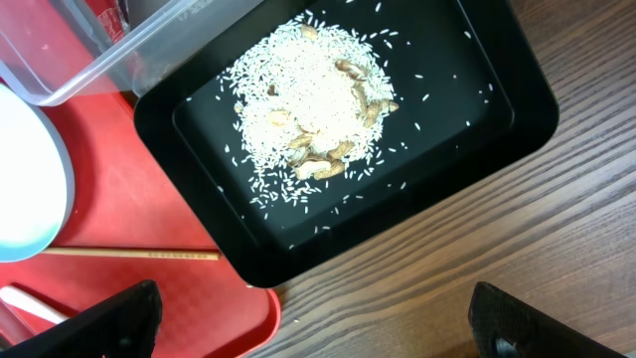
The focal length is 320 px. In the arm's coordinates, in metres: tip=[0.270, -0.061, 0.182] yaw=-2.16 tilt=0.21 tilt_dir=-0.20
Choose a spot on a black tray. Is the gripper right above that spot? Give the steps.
Black tray: at (478, 134)
Going straight down, the gripper lands at: (334, 169)
Gap right in the picture ≈ 0.117 m
Gap up in the picture ≈ 0.030 m
Picture right, in the arm's axes = (cos(yaw), sin(yaw)) = (cos(-2.16), sin(-2.16)) = (-0.556, -0.831)
Picture up, in the arm's axes = (-sin(yaw), cos(yaw)) = (0.831, -0.556)
Move = gap right × picture right + gap up × picture up = 0.117 × (-0.556, -0.831) + 0.030 × (0.831, -0.556) = (-0.040, -0.114) m
Goal = tip + move = (0.270, -0.061) + (-0.040, -0.114) = (0.230, -0.175) m
Distance to move = √((-0.040)² + (-0.114)²) = 0.121 m
Lined up (within 0.02 m)? 0.121 ≥ 0.02, so no
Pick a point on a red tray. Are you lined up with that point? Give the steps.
Red tray: at (131, 210)
Going straight down, the gripper lands at: (334, 169)
Gap right in the picture ≈ -0.197 m
Gap up in the picture ≈ -0.047 m
Picture right, in the arm's axes = (cos(yaw), sin(yaw)) = (cos(-2.16), sin(-2.16)) = (-0.556, -0.831)
Picture up, in the arm's axes = (-sin(yaw), cos(yaw)) = (0.831, -0.556)
Move = gap right × picture right + gap up × picture up = -0.197 × (-0.556, -0.831) + (-0.047) × (0.831, -0.556) = (0.070, 0.190) m
Goal = tip + move = (0.270, -0.061) + (0.070, 0.190) = (0.340, 0.129) m
Distance to move = √(0.070² + 0.190²) = 0.202 m
Lined up (within 0.02 m)? 0.202 ≥ 0.02, so no
